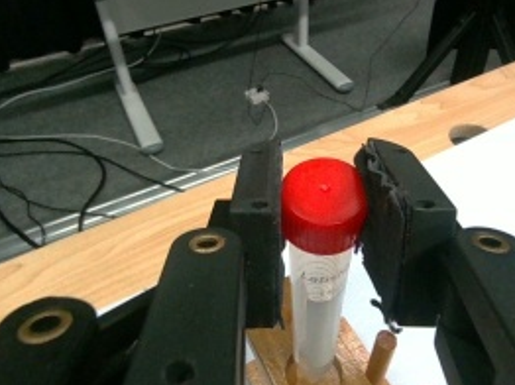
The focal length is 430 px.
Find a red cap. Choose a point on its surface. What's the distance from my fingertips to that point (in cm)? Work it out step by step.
Where the fingertips would meet: pixel (319, 190), depth ≈ 11.4 cm
Red cap: pixel (325, 201), depth ≈ 8.8 cm
Forward = object depth − fingertip depth = 8.8 − 11.4 = -2.6 cm
Right of the fingertips ≈ -0.1 cm
Down from the fingertips ≈ 0.1 cm
Distance = √(forward² + right² + down²) = √((-2.6)² + (-0.1)² + 0.1²) = 2.6 cm
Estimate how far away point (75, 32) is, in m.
1.833
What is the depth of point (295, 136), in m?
1.417
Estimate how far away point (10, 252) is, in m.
1.106
